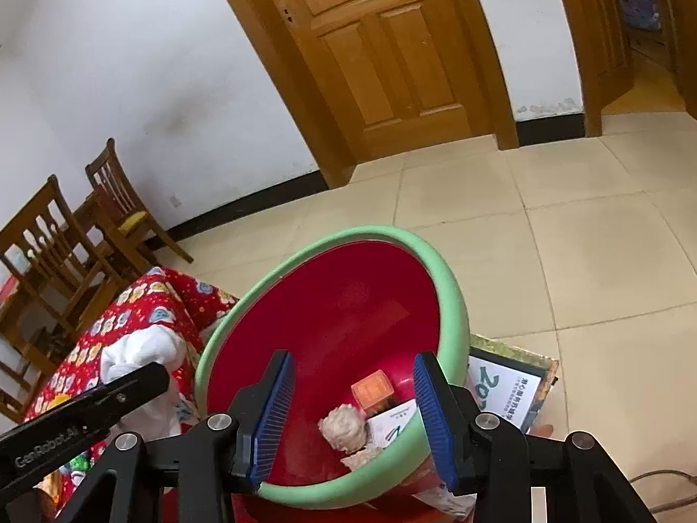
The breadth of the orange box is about five centimetres.
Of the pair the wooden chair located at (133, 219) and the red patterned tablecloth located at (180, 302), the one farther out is the wooden chair.
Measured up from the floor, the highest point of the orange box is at thirty-four centimetres.
